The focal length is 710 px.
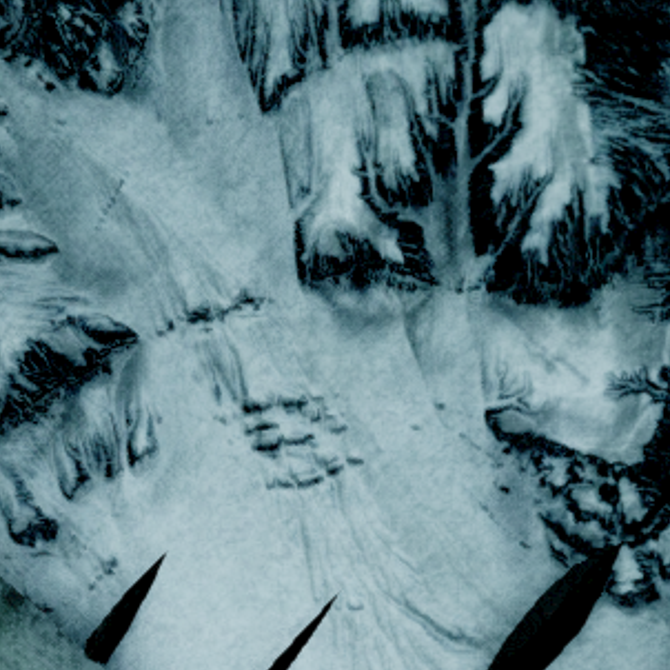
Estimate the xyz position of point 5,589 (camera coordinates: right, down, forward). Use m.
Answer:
(-0.47, 0.36, 0.95)

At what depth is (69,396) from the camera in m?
0.94

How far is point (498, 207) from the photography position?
0.79m

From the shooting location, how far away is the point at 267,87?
0.86 metres

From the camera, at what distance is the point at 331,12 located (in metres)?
0.83

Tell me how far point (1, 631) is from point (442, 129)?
0.82 m

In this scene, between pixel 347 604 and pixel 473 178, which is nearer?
pixel 473 178

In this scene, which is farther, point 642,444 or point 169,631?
point 169,631

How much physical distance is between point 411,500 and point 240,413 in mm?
241

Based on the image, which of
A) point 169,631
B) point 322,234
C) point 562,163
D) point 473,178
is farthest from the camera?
point 169,631

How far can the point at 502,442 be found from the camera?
852 millimetres

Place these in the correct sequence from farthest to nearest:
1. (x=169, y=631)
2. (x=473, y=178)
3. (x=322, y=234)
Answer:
(x=169, y=631) → (x=322, y=234) → (x=473, y=178)

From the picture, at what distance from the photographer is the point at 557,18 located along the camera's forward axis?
2.52 feet

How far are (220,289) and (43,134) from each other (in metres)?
0.29

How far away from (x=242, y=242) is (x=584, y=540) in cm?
54

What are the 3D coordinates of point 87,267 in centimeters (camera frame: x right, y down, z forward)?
(-32, -8, 91)

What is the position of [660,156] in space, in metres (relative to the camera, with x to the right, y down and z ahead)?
(0.34, -0.18, 0.79)

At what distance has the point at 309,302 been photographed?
0.88m

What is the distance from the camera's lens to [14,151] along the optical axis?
904 millimetres

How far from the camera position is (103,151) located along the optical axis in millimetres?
903

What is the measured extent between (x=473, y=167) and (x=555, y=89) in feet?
0.35

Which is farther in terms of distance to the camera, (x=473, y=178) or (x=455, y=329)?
(x=455, y=329)

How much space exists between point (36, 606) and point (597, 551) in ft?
2.49
